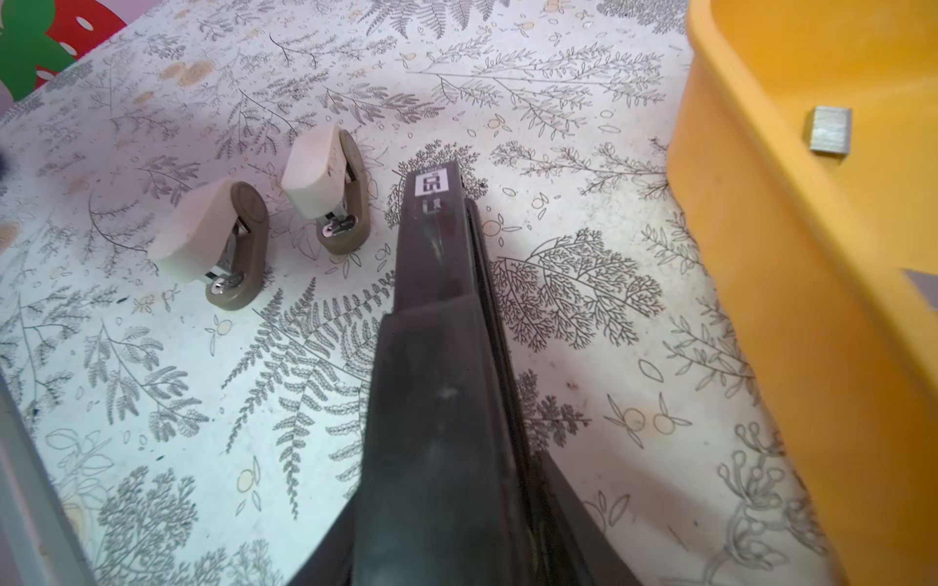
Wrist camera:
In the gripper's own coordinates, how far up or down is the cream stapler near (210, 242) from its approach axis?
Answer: 1.4 in up
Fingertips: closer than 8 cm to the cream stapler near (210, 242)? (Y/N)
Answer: N
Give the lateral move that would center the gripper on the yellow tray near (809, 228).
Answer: 2.8 in right
